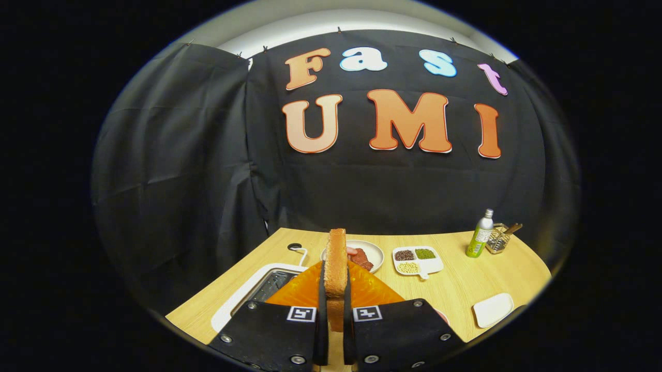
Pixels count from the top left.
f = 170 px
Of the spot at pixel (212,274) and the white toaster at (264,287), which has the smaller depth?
The white toaster at (264,287).
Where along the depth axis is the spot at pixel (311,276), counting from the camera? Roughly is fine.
11 centimeters.
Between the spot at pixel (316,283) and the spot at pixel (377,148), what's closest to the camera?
The spot at pixel (316,283).
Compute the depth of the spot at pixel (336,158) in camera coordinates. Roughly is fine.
78 centimeters.
